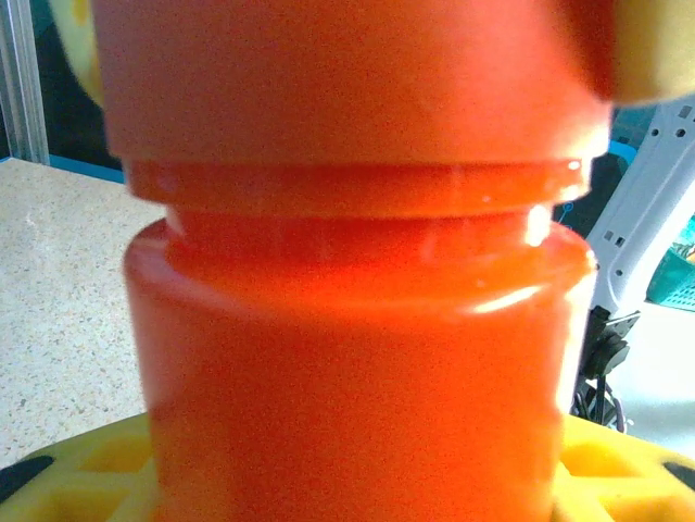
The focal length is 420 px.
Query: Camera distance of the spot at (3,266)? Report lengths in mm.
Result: 448 mm
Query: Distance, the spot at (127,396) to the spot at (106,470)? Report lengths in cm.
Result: 34.0 cm
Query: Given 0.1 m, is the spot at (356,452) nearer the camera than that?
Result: yes
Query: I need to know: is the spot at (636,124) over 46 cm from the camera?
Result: yes
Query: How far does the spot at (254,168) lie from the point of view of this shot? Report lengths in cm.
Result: 4.4 cm
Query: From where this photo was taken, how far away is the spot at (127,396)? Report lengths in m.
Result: 0.358 m
